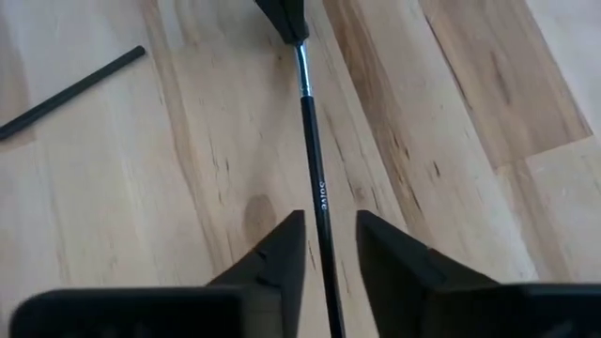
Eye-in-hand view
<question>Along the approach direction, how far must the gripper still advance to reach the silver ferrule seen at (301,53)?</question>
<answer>Approx. 6.8 cm.</answer>
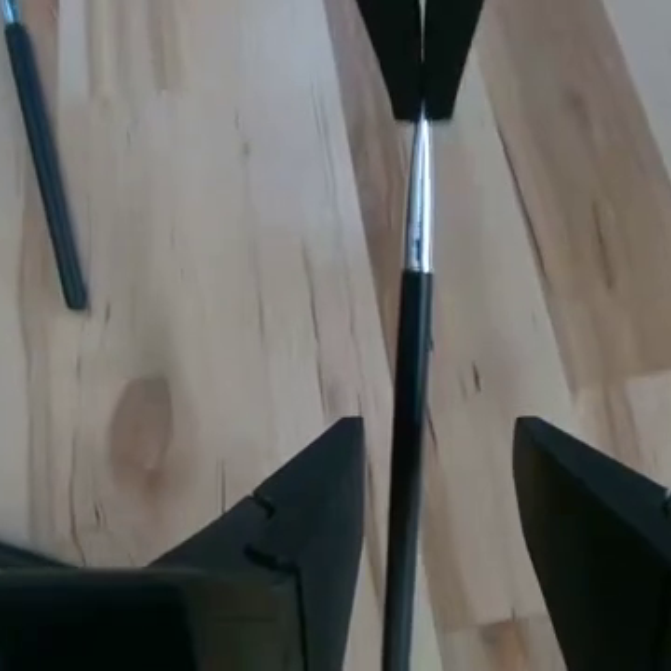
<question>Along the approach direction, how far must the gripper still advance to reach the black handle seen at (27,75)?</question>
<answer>Approx. 11.0 cm.</answer>
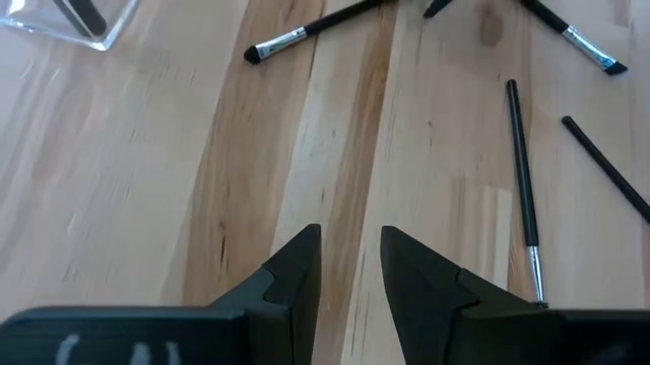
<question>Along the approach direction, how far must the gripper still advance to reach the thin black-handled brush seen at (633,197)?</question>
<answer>Approx. 9.7 cm.</answer>
